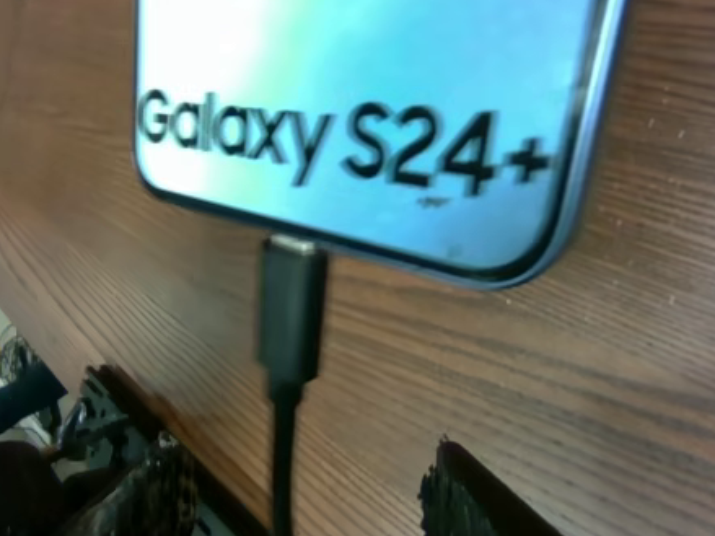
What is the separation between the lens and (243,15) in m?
0.074

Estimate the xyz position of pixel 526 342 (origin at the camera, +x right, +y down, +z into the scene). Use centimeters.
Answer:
(8.2, 3.7, 26.5)

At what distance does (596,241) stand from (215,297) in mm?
267

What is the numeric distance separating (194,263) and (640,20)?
328mm

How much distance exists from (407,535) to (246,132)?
0.913 ft

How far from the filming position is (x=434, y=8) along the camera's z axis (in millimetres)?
61

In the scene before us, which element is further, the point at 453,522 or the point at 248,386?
the point at 248,386

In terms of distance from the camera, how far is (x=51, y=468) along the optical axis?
298 millimetres

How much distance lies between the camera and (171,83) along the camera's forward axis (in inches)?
3.29

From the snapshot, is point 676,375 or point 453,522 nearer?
point 453,522

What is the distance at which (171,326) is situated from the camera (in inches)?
16.95

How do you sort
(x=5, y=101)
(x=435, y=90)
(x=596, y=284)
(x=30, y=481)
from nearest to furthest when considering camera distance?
(x=435, y=90) → (x=596, y=284) → (x=30, y=481) → (x=5, y=101)

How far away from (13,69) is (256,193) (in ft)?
2.573

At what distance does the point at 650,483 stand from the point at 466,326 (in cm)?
10.4

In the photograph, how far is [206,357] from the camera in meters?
0.403

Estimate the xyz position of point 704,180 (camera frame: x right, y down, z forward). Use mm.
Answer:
(143, -36, 228)

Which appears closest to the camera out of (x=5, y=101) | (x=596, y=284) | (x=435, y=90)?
(x=435, y=90)

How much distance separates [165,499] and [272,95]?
0.059 meters

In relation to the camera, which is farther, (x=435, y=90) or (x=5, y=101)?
(x=5, y=101)

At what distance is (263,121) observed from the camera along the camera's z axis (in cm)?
7.5

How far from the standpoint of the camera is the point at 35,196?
604 mm

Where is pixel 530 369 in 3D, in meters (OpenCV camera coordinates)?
(0.083, 0.049, 0.263)

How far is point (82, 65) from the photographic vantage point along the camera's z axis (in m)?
0.554
